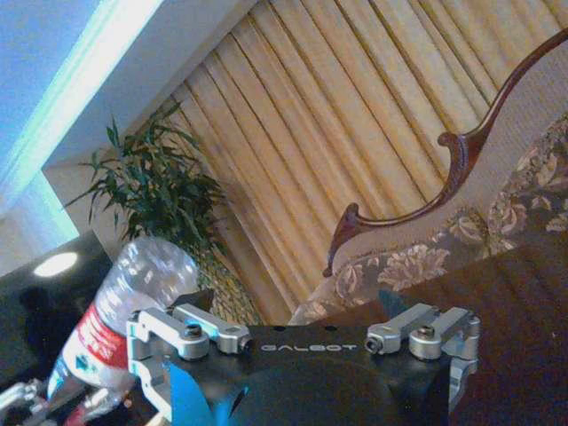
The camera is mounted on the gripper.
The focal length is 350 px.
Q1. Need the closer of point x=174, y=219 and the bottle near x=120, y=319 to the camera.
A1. bottle near x=120, y=319

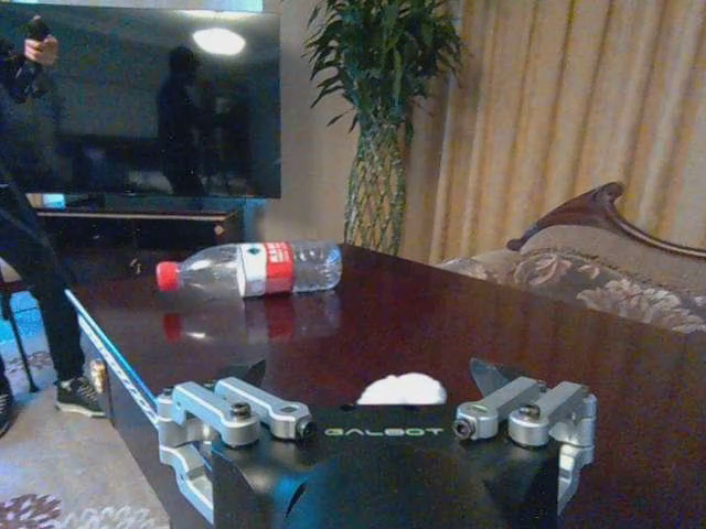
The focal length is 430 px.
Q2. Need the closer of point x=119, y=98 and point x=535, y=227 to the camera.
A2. point x=535, y=227

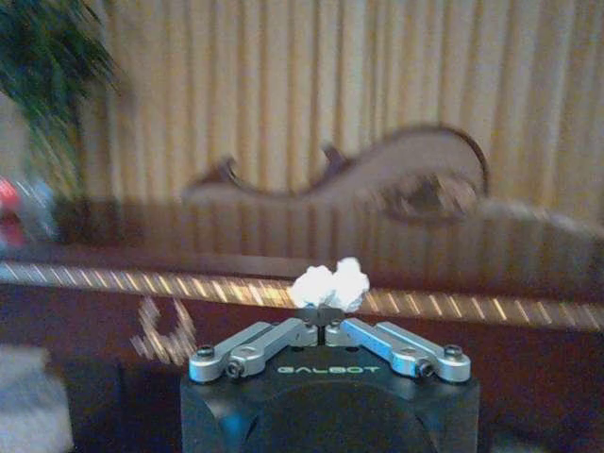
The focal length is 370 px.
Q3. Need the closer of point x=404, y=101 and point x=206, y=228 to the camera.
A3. point x=206, y=228

